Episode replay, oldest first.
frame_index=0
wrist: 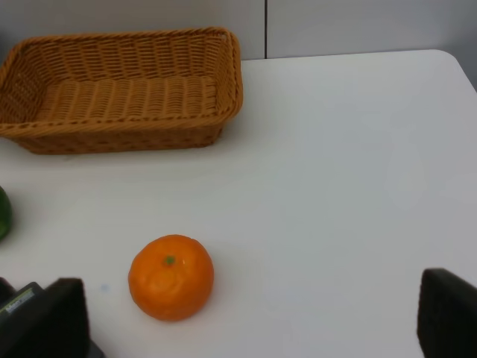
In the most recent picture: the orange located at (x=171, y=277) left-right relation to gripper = left
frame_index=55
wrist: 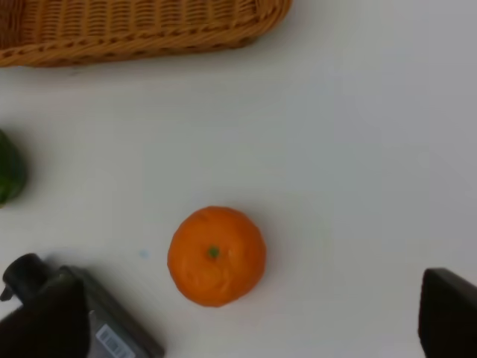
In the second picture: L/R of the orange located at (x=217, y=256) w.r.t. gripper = left
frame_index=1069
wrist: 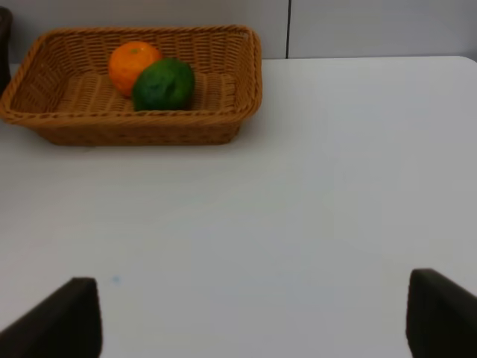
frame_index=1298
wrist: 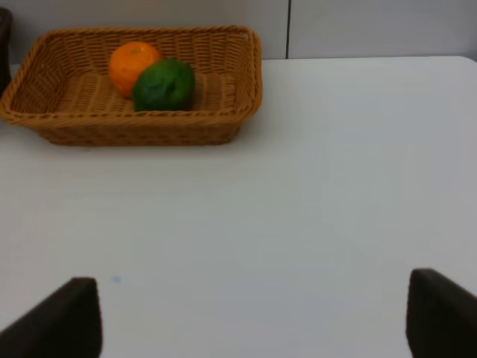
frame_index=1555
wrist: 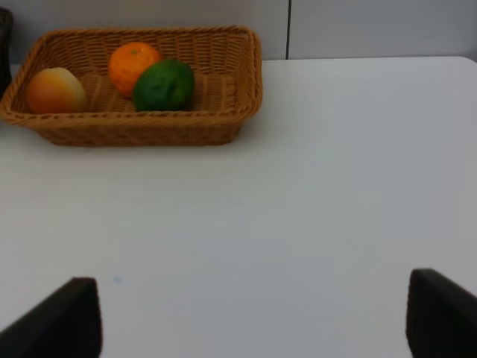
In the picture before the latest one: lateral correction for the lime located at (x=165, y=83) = left by 7.6 centimeters
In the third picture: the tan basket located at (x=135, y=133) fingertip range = 43.2 centimeters
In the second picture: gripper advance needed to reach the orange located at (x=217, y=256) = 17.9 centimeters
